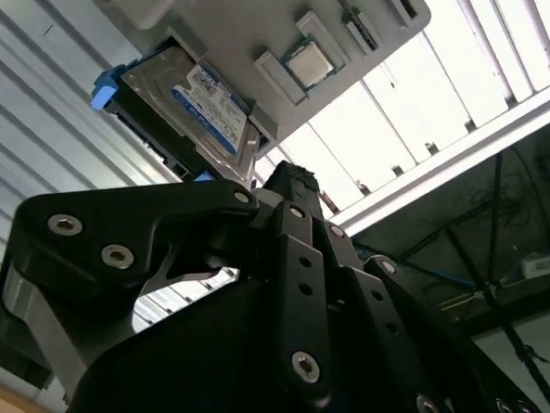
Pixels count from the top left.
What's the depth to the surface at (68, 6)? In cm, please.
That's 31.5 cm.
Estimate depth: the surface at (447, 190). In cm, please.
132.0 cm.
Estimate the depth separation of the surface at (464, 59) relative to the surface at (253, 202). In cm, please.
The surface at (464, 59) is 21.7 cm farther back.
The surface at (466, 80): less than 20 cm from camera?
no
